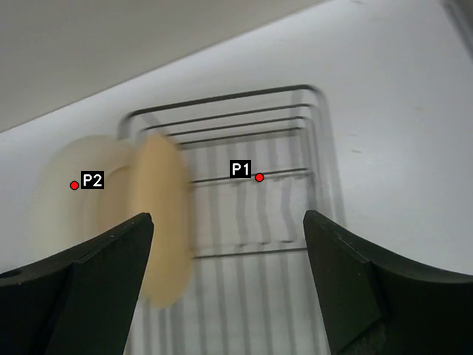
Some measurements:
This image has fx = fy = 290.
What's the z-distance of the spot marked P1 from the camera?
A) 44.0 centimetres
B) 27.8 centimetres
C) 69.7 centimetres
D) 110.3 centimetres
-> A
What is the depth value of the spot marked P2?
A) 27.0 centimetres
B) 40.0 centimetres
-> A
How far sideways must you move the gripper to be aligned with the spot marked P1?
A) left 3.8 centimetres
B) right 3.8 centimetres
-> B
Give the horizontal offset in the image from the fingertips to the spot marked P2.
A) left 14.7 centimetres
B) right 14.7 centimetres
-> A
